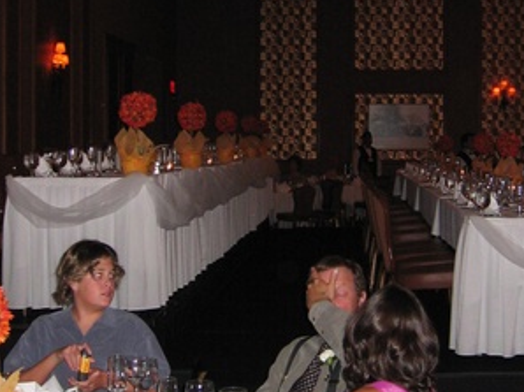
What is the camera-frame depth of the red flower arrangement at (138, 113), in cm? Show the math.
Opposite edges: (138, 91), (138, 130)
Real size across the view ≈ 25.0 cm
Size in pixels = 130 - 91 = 39 px
Focal length ≈ 1080 px
Depth = focal length * real size / size in pixels = 1080 * 25.0 / 39 = 692.3 cm
